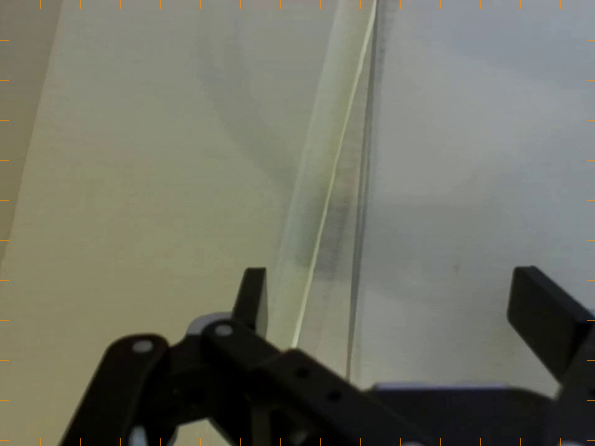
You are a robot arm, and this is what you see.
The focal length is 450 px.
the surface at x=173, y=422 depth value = 4 inches
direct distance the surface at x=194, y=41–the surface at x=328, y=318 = 6 inches
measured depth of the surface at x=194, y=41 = 8 inches
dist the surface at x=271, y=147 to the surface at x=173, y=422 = 5 inches
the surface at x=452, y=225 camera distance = 7 inches
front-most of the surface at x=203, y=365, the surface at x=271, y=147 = the surface at x=203, y=365
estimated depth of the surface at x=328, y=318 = 7 inches
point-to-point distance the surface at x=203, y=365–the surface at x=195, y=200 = 4 inches
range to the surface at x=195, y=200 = 8 inches
